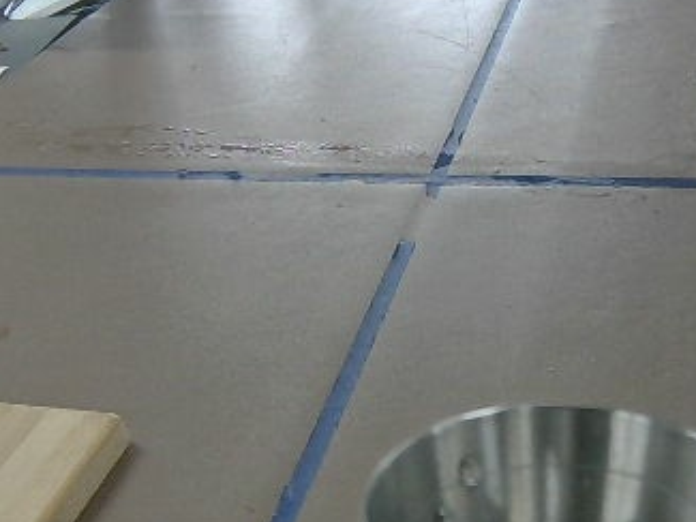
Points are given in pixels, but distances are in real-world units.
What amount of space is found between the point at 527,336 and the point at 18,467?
23.3 centimetres

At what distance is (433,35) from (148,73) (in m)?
0.231

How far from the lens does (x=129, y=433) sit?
469mm

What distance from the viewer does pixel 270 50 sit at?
84.1cm

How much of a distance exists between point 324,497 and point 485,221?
216mm

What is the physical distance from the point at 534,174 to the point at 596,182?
0.040 m

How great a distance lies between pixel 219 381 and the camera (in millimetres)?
489

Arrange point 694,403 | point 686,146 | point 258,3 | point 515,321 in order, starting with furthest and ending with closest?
point 258,3 > point 686,146 > point 515,321 > point 694,403

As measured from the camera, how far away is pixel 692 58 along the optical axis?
705 millimetres

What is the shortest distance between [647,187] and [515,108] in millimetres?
142

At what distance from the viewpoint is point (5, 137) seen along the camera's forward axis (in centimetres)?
76.9

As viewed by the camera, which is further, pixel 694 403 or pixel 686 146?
pixel 686 146

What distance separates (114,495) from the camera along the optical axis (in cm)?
43.6

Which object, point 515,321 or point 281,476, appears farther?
point 515,321

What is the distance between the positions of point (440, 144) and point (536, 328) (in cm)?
21.0

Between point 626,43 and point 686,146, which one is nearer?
point 686,146

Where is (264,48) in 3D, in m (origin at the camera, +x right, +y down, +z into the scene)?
(-0.068, -0.176, 0.848)

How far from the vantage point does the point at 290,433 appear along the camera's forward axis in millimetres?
450

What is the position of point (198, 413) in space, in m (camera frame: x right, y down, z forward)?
(-0.069, 0.071, 0.472)

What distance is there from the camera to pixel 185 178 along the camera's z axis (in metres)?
0.671

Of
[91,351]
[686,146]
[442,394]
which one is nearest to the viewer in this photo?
[442,394]

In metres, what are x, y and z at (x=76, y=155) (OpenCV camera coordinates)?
(-0.187, -0.073, 0.727)

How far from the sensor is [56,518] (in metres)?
0.415
